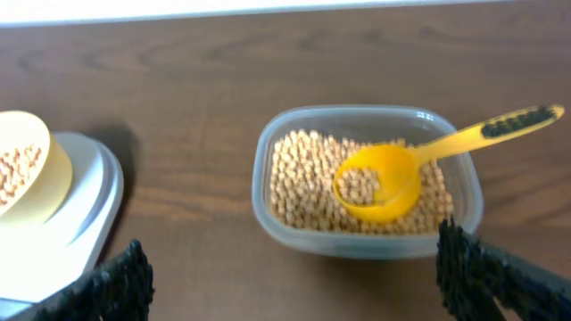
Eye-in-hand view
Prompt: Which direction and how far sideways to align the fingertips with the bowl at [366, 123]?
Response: Looks like 7cm right.

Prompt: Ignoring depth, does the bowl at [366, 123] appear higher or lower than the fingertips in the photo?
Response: The bowl at [366, 123] is higher in the photo.

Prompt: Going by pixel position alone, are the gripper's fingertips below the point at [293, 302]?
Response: No.

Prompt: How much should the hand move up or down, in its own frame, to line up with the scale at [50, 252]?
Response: Go 11cm down.

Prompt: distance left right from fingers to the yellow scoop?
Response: 9cm right or so.

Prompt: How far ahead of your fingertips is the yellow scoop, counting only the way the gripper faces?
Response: Approx. 13cm.

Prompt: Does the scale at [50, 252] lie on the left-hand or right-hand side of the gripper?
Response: My answer: left.

